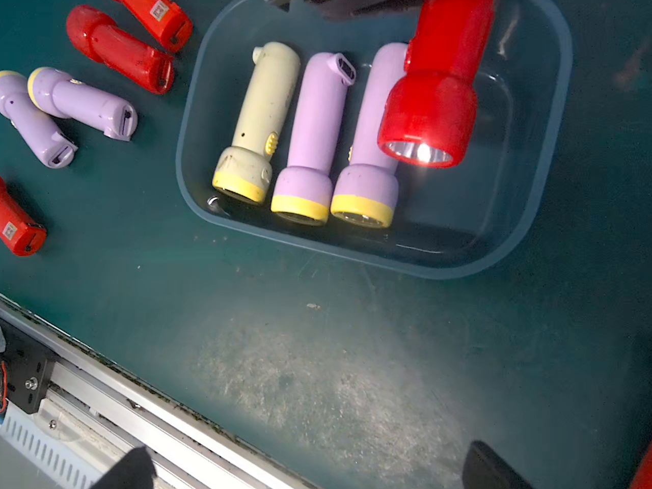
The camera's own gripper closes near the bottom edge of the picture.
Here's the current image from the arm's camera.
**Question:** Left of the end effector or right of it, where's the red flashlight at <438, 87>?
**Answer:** right

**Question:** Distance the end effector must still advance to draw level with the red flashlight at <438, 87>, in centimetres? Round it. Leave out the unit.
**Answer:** 13

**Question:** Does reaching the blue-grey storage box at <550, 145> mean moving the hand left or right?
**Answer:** right

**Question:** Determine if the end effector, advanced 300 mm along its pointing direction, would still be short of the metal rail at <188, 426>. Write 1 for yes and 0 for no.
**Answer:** 0

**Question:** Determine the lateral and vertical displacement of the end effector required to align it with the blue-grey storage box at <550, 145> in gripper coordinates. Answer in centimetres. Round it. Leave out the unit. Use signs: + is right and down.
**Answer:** (13, -6)

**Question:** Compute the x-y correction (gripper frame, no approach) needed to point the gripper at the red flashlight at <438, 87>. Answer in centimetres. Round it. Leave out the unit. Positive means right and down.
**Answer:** (7, -9)

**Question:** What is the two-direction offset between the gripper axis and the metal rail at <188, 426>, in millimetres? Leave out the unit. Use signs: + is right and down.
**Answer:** (-104, 173)

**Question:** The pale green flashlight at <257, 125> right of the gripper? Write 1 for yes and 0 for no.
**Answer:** 0

